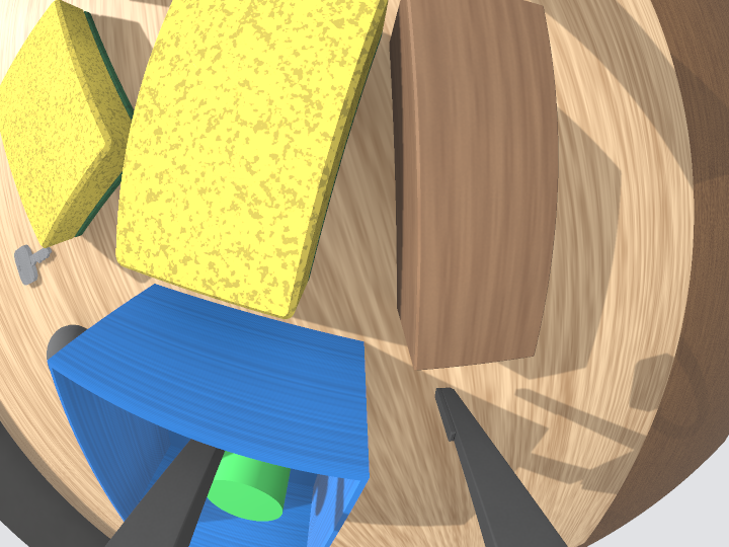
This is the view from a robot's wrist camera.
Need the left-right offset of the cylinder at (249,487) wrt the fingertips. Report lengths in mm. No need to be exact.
39 mm to the left
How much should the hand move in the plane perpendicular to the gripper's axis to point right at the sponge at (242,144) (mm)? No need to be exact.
27 mm to the left; 86 mm up
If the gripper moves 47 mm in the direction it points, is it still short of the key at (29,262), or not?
Nope
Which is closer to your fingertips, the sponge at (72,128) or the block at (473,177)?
The block
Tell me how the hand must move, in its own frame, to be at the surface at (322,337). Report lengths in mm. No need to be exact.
10 mm to the left; 6 mm up; 31 mm forward
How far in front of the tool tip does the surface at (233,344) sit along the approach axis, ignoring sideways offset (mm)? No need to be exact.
Approximately 8 mm
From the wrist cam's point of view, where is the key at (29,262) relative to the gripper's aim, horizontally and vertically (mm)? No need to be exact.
216 mm to the left; 45 mm up
